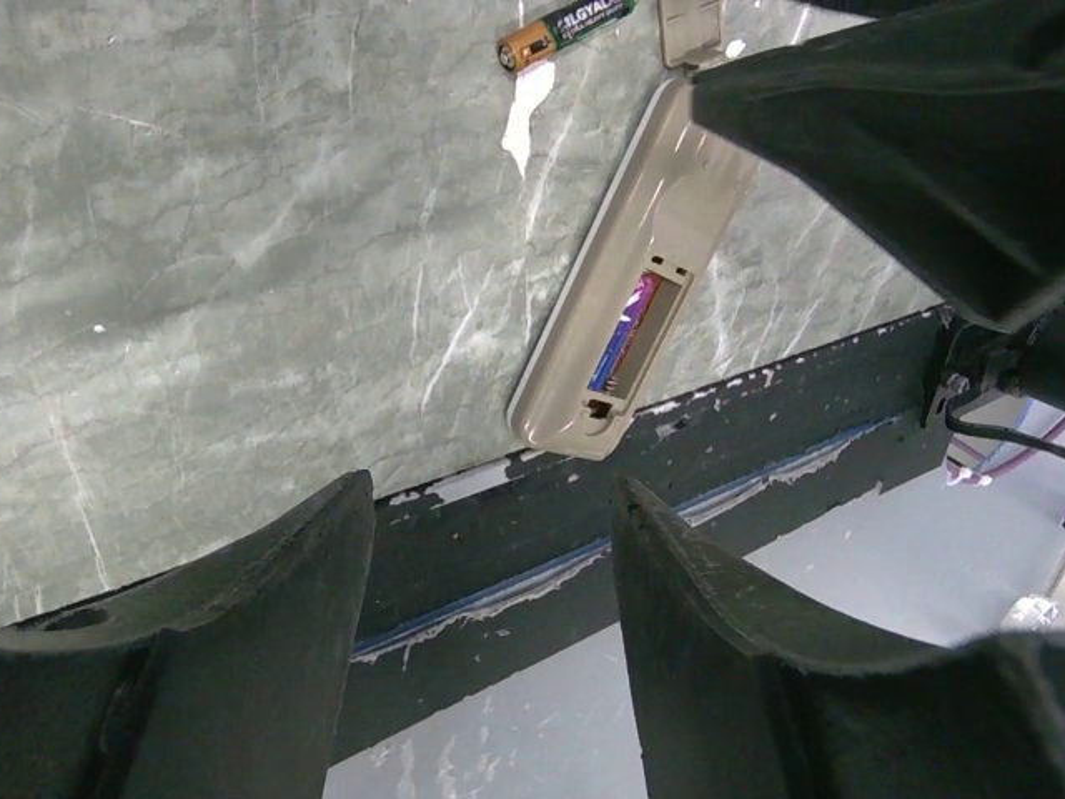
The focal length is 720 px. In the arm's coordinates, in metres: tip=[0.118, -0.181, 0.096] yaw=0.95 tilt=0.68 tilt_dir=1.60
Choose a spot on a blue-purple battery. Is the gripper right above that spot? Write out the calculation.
Blue-purple battery: at (601, 383)
Going straight down, the gripper lands at: (339, 343)
Gap right in the picture ≈ 0.084 m
Gap up in the picture ≈ -0.027 m
Picture right, in the arm's axes = (cos(yaw), sin(yaw)) = (cos(0.95), sin(0.95)) = (0.582, 0.813)
Picture up, in the arm's axes = (-sin(yaw), cos(yaw)) = (-0.813, 0.582)
Move = gap right × picture right + gap up × picture up = 0.084 × (0.582, 0.813) + (-0.027) × (-0.813, 0.582) = (0.071, 0.053) m
Goal = tip + move = (0.118, -0.181) + (0.071, 0.053) = (0.189, -0.128) m
Length of the move = √(0.071² + 0.053²) = 0.089 m
Lined up (within 0.02 m)? 0.089 ≥ 0.02, so no
